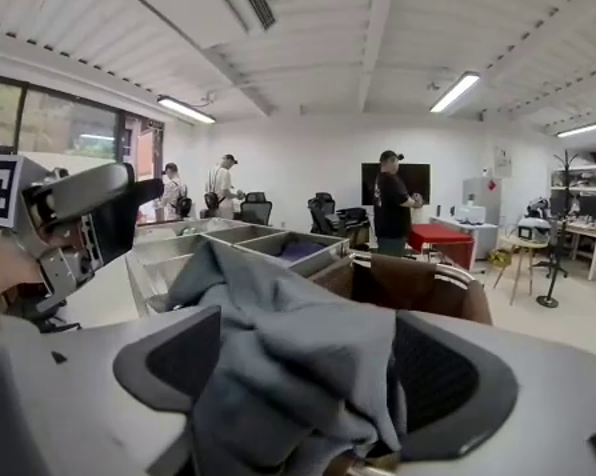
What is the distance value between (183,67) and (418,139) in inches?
159.22

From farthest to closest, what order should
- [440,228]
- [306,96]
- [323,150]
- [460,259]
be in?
[323,150] > [306,96] > [440,228] > [460,259]

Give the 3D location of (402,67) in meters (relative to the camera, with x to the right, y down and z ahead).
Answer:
(1.389, -2.260, 1.890)

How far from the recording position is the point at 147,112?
2.654 m

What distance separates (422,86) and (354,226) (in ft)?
8.346

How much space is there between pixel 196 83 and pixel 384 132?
10.991 feet

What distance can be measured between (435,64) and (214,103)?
3.599m

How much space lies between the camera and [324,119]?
339.0 centimetres

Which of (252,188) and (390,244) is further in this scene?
(252,188)

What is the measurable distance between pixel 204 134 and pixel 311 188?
2.762 m

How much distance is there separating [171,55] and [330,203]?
3.005 meters

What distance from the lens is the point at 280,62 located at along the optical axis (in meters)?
1.986

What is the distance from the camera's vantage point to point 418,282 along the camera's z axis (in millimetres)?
419

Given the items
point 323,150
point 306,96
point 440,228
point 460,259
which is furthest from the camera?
point 323,150

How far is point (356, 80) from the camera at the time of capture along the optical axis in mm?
2360

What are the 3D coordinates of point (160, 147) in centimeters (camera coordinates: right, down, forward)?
(-276.2, -170.2, 330.6)

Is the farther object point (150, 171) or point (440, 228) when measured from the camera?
point (150, 171)

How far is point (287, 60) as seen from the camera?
195.8 cm

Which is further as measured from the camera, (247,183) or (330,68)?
(247,183)

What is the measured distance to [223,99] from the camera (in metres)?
2.864

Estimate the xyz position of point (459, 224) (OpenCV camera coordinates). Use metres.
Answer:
(2.491, -0.136, 2.563)

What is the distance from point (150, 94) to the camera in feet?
7.601

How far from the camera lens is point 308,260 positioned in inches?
16.68
